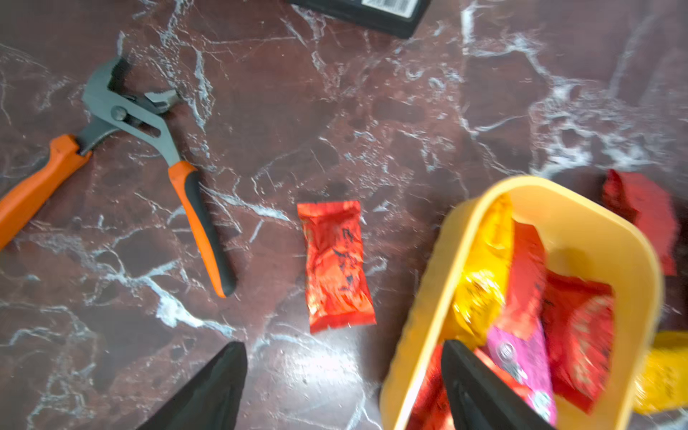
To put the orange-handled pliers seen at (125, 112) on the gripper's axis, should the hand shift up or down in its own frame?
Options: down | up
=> up
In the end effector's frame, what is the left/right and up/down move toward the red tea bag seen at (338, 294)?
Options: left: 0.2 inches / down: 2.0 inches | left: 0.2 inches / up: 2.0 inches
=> left: 0.2 inches / down: 2.0 inches
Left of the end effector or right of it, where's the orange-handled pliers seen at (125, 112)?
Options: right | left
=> left
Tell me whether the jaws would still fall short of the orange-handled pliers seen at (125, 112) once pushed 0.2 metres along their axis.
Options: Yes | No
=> No
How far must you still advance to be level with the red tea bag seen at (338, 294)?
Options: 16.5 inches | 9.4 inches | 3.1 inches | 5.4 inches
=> 3.1 inches
